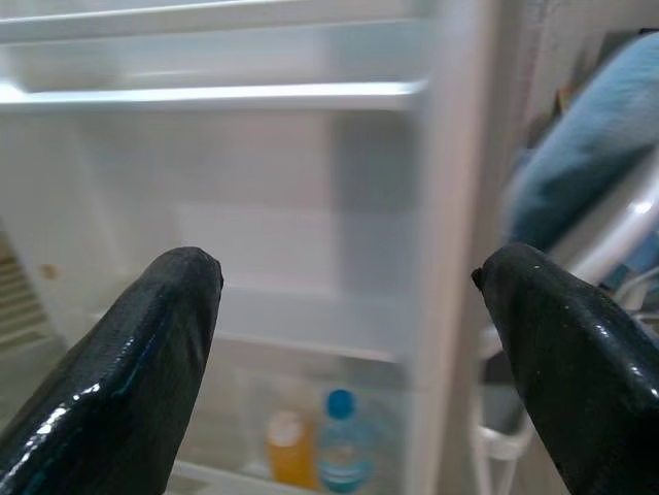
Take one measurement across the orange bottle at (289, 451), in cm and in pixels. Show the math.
Real size ≈ 5.2 cm
Edges: (266, 453), (313, 449)
Size in pixels = √((313 - 266)² + (453 - 449)²) = 47 px
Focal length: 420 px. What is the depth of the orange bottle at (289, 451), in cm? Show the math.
Depth = focal length · real size / size in pixels = 420 · 5.2 / 47 = 46.5 cm
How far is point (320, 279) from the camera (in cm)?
38.9
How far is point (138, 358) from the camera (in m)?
0.06
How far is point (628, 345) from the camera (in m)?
0.06
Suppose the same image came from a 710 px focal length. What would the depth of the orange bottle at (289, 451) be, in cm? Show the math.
Depth = focal length · real size / size in pixels = 710 · 5.2 / 47 = 78.6 cm
